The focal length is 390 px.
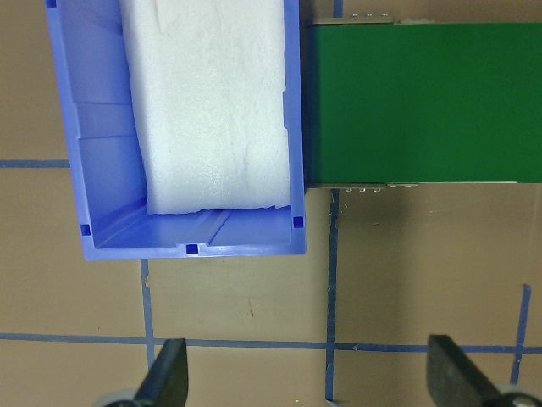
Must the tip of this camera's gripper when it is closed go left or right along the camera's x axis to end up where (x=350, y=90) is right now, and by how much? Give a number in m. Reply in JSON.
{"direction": "right", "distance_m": 0.061}

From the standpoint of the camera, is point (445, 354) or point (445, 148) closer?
point (445, 354)

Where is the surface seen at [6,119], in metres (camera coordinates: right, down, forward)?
(-0.320, -0.103, 0.469)

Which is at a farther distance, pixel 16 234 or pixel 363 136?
pixel 16 234

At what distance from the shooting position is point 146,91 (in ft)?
1.383

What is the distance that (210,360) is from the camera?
523 millimetres

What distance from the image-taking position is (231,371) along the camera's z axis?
20.66 inches

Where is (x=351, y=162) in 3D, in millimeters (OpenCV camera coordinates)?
(77, -42, 390)

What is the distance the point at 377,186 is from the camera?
1.285ft

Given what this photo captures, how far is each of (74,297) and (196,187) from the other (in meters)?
0.235

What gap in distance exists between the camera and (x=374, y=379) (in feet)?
1.693

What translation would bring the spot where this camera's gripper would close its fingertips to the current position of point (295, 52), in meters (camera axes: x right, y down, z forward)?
(0.005, -0.176, 0.144)

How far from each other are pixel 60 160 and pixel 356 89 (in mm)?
357

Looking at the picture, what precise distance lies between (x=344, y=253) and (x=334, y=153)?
146 mm

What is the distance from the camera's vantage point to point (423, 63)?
1.213ft

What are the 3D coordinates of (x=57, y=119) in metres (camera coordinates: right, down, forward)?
(-0.256, -0.102, 0.465)

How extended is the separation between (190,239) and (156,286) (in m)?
0.178

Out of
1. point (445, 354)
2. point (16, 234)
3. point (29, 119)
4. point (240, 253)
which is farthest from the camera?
point (16, 234)

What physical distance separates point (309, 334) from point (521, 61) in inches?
14.98

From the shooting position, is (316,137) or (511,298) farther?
(511,298)

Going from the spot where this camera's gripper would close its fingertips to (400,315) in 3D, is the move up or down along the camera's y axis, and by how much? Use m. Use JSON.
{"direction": "down", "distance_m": 0.081}

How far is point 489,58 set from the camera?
14.42 inches

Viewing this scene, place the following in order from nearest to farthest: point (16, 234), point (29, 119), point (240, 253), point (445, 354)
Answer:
point (445, 354)
point (240, 253)
point (29, 119)
point (16, 234)

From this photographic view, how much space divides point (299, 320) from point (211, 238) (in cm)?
20.5

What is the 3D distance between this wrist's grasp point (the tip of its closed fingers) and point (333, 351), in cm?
37.9

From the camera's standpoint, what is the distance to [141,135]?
1.413 ft

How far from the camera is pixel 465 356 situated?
4.96 inches
